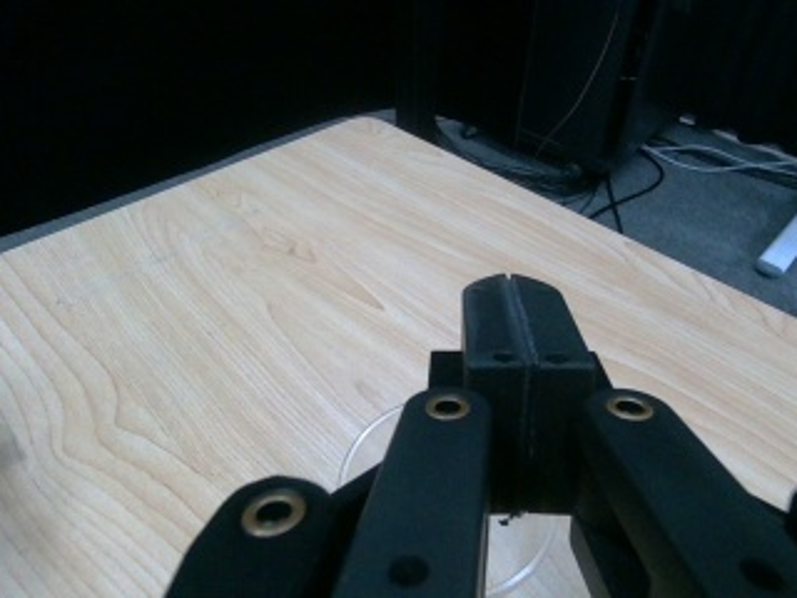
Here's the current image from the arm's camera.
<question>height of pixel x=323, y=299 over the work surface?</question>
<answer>approximately 0.0 cm</answer>
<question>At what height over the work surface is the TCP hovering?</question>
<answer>approximately 17.3 cm</answer>
